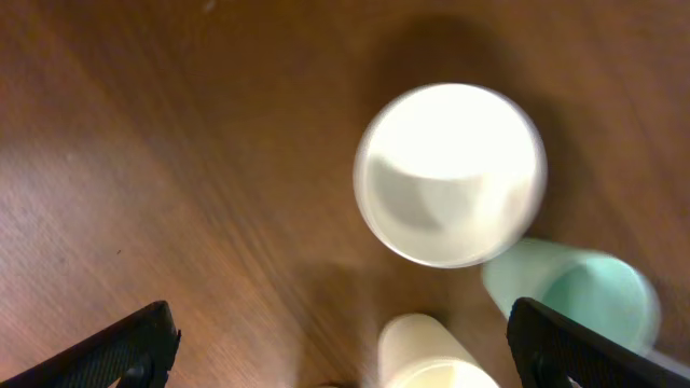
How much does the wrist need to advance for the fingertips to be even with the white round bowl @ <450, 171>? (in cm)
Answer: 18 cm
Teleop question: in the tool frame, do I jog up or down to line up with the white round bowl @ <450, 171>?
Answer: down
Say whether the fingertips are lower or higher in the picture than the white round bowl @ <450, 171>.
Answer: lower
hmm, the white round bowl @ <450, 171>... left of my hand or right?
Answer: right
